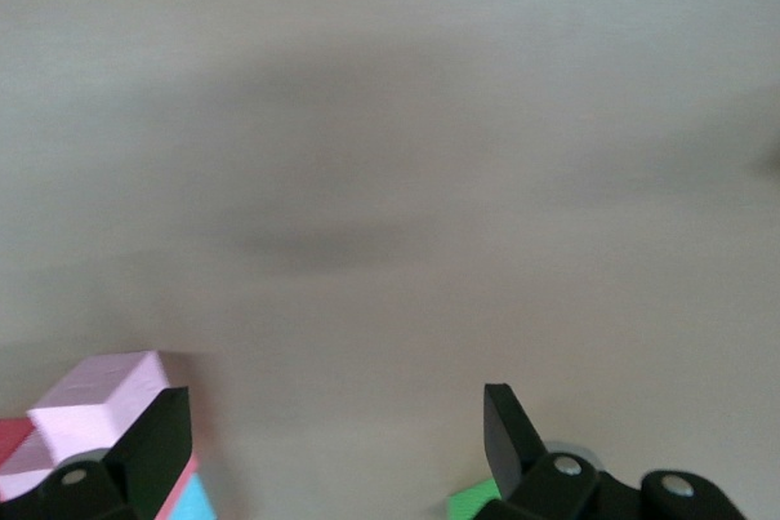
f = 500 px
The pink block seen at (88,410) right of the gripper? Yes or no? no
vertical offset of the pink block seen at (88,410) from the tool axis in the end effector's frame in mm? down by 95 mm
If we only count the gripper's forward direction, how far is the pink block seen at (88,410) from the fingertips in mm? 165 mm
